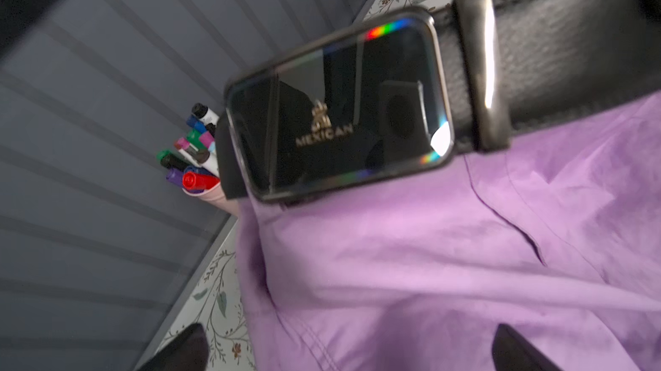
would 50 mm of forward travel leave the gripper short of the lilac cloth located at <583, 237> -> Yes.
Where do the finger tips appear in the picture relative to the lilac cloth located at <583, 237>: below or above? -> Below.
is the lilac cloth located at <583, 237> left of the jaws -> No.
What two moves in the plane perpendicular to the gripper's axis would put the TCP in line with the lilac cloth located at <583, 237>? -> Right 152 mm / down 27 mm.
